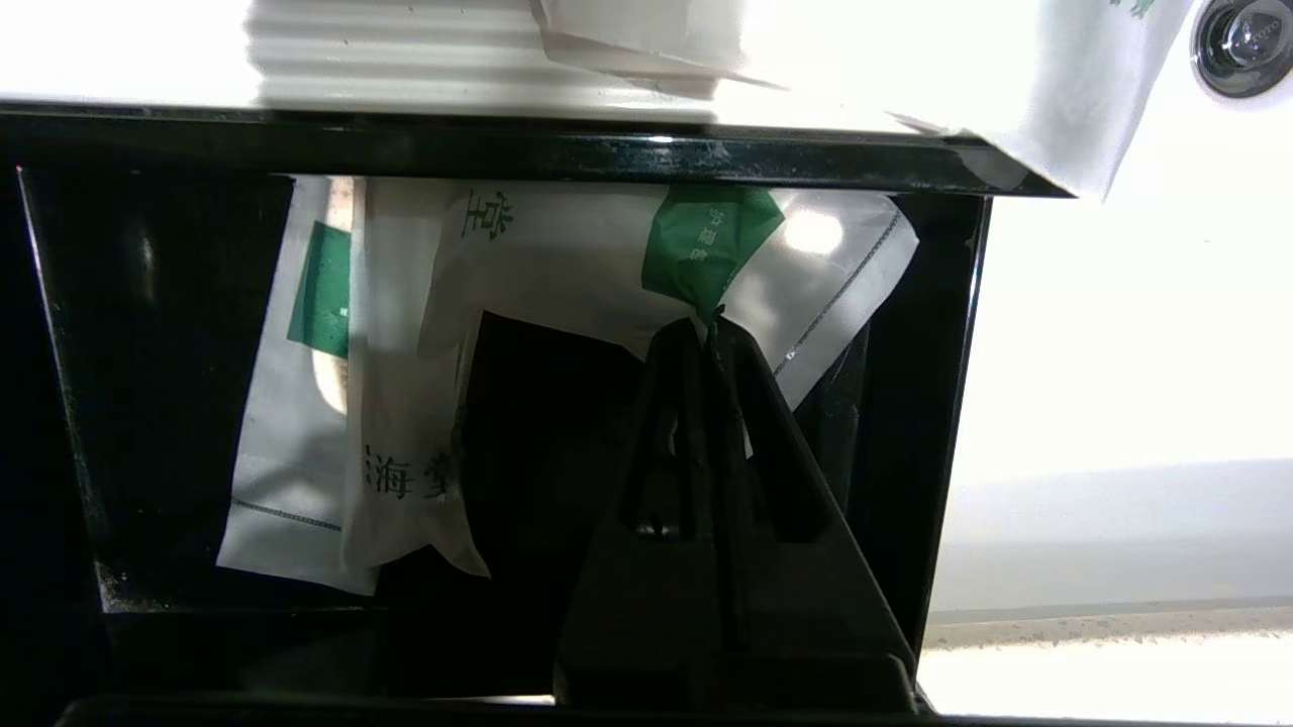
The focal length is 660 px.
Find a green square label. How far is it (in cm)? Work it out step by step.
Pixel: (706, 241)
Edges: (658, 210), (746, 263)
Apparent size = √((746 - 658)² + (263 - 210)²) = 103 px
Physical size ≈ 2.0 cm
Distance from the camera = focal length × physical size / apparent size = 660 × 2.0 / 103 = 12.8 cm
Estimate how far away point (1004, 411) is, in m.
0.335
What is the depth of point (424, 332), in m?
0.137
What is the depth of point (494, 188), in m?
0.125
